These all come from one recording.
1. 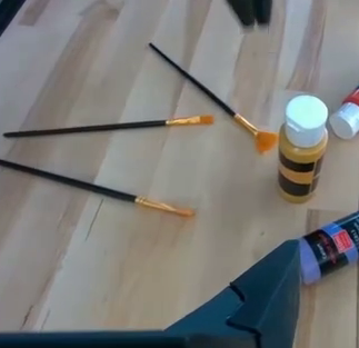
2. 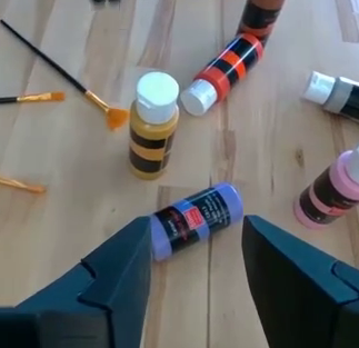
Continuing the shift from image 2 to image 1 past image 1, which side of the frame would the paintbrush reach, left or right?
right
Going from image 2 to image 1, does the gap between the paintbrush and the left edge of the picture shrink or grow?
grow
